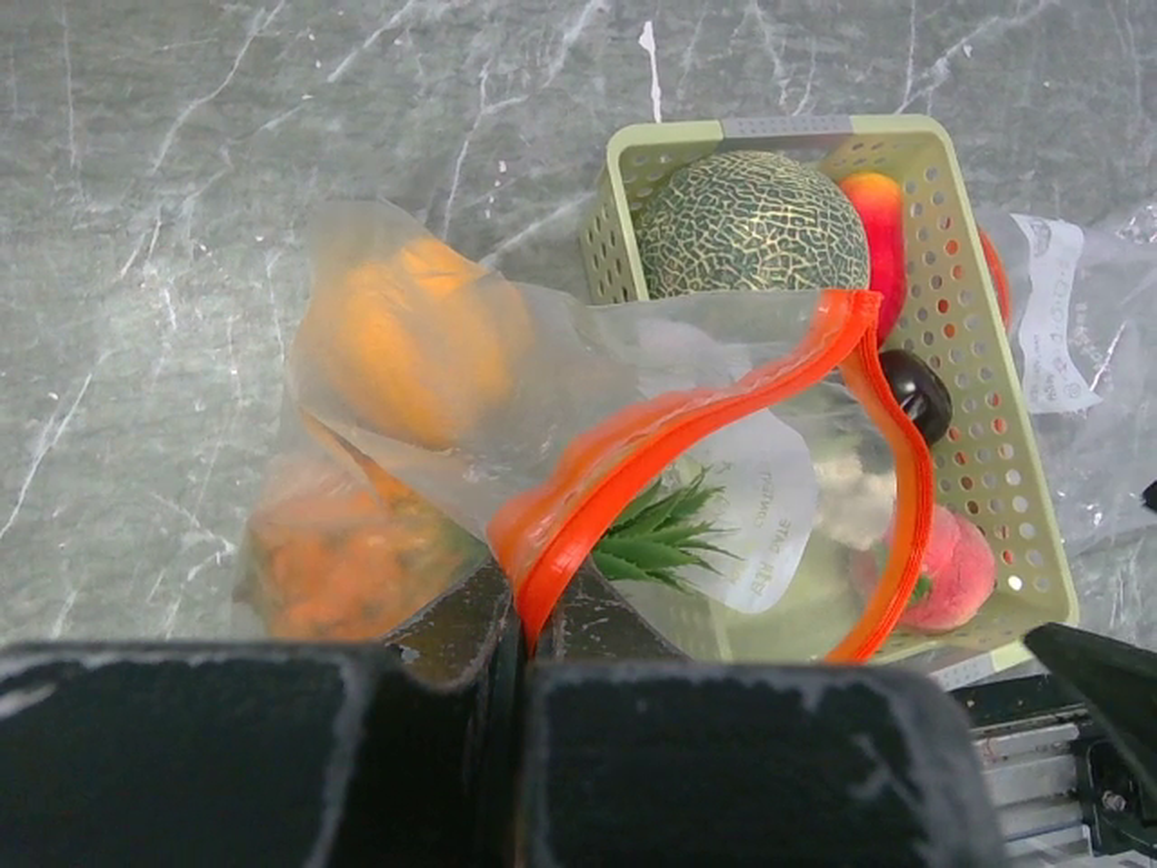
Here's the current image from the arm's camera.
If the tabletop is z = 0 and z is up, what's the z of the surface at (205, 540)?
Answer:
About 0.0cm
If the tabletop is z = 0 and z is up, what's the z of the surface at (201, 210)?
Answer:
About 0.0cm
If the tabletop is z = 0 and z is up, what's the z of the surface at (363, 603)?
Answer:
About 10.4cm
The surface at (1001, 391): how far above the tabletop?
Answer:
About 7.6cm
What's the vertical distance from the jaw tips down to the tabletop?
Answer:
About 22.8cm
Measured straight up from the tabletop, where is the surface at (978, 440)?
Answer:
About 5.4cm
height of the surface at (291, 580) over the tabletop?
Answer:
About 8.9cm
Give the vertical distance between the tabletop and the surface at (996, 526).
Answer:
About 5.0cm
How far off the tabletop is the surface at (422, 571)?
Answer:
About 11.1cm
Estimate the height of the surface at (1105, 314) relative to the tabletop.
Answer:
About 3.8cm
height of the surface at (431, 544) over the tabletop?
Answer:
About 11.0cm
